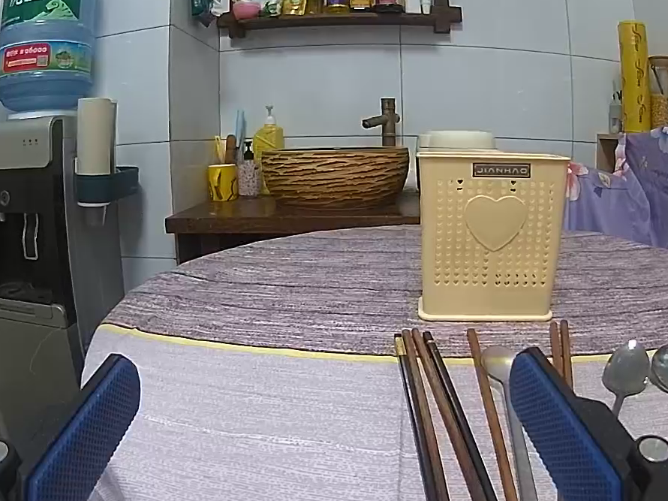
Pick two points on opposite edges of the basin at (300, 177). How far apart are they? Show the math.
Real size ≈ 34.7 cm
Opposite edges: (264, 180), (405, 176)
Size in the image = √((405 - 264)² + (180 - 176)²) = 141 px
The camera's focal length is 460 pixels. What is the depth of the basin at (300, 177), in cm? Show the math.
Distance from the camera = focal length × real size / size in the image = 460 × 34.7 / 141 = 113.2 cm
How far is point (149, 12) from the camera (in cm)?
103.9
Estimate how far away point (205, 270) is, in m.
0.59
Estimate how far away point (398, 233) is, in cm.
79.5
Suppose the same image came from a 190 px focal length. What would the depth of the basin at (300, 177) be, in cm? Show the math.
Distance from the camera = focal length × real size / size in the image = 190 × 34.7 / 141 = 46.8 cm
